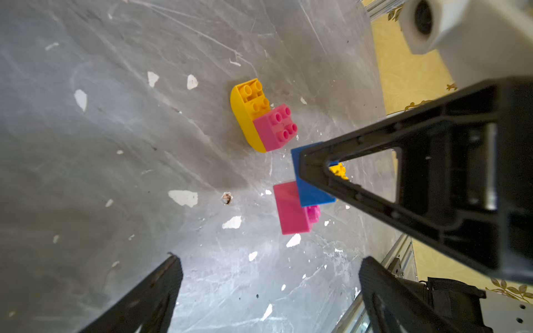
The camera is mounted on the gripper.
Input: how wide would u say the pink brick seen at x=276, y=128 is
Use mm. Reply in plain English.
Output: 35 mm, roughly.
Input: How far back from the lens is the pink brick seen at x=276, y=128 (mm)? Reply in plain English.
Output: That's 167 mm.
